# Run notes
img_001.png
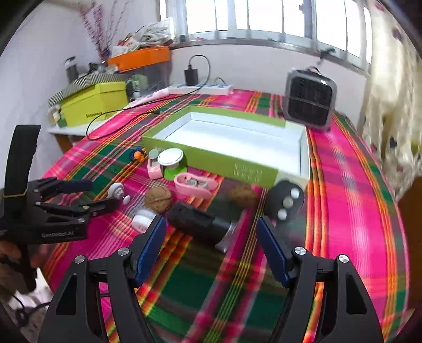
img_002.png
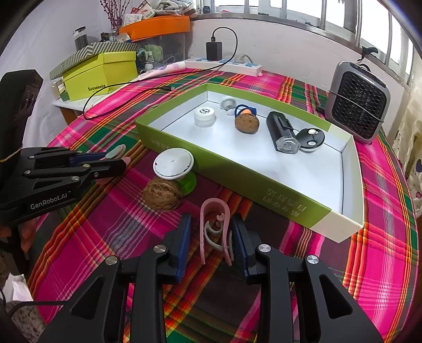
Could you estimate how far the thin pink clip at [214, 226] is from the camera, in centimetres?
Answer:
Around 11.6 centimeters
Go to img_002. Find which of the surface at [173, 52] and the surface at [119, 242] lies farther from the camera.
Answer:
The surface at [173, 52]
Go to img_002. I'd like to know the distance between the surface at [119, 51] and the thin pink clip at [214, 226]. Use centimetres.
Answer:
Around 54.3 centimeters
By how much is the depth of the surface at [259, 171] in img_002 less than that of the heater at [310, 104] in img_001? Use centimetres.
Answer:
11.0 centimeters
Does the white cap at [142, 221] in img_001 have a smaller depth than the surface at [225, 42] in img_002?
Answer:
Yes
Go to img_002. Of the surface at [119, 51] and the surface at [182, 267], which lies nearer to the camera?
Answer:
The surface at [182, 267]
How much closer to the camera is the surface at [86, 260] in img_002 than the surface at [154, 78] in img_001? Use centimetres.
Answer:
49.9 centimeters
